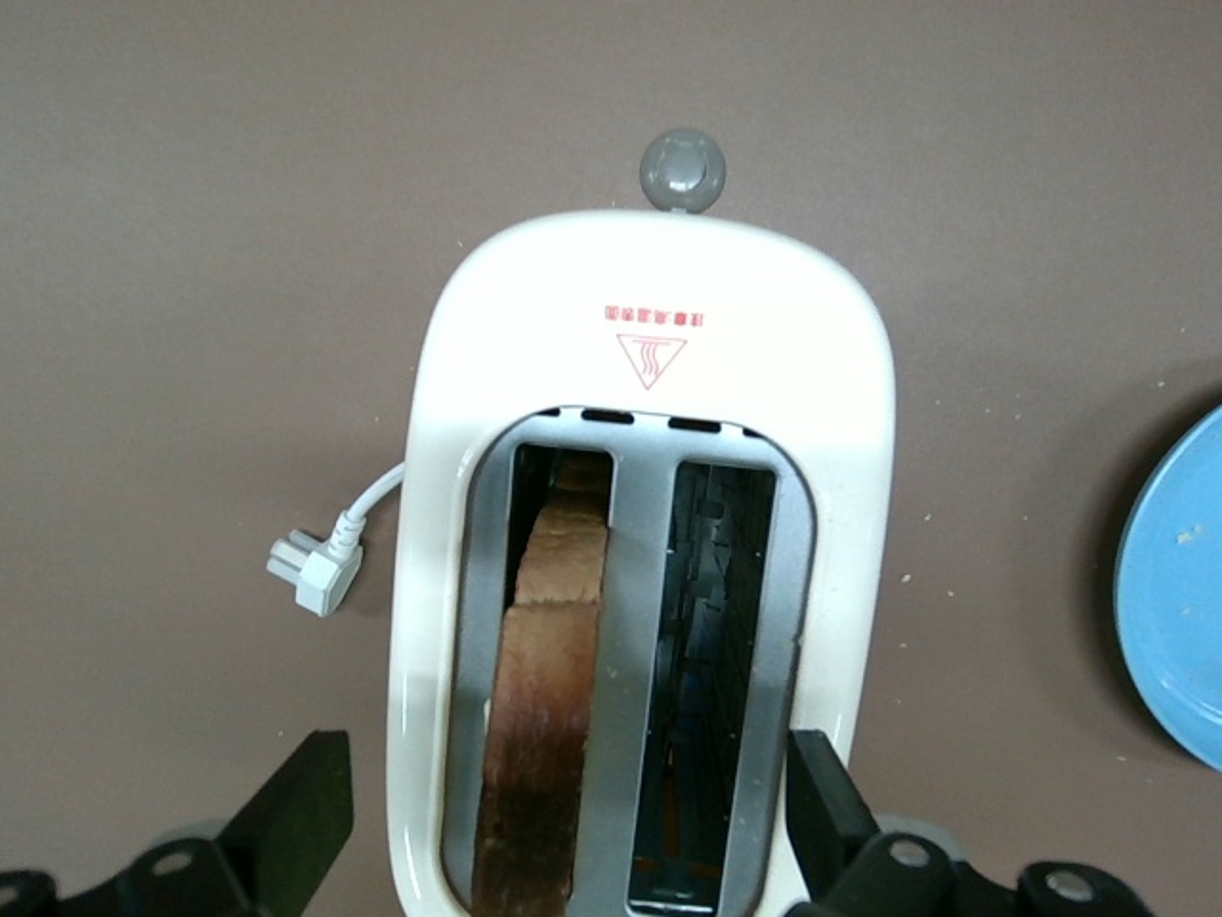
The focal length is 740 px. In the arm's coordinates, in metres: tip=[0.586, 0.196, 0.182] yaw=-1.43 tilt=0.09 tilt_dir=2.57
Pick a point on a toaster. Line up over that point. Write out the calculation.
Toaster: at (659, 383)
Where the gripper would land: (570, 746)
Error right in the picture ≈ 0.020 m
Error up in the picture ≈ 0.078 m
Picture right, in the arm's axes = (cos(yaw), sin(yaw)) = (cos(-1.43), sin(-1.43)) = (0.140, -0.990)
Picture up, in the arm's axes = (-sin(yaw), cos(yaw)) = (0.990, 0.140)
Move = error right × picture right + error up × picture up = 0.020 × (0.140, -0.990) + 0.078 × (0.990, 0.140) = (0.080, -0.009) m
Target = tip + move = (0.586, 0.196) + (0.080, -0.009) = (0.666, 0.187) m
Distance to move = √(0.080² + (-0.009)²) = 0.081 m
Lined up already (within 0.02 m)? 0.081 ≥ 0.02, so no
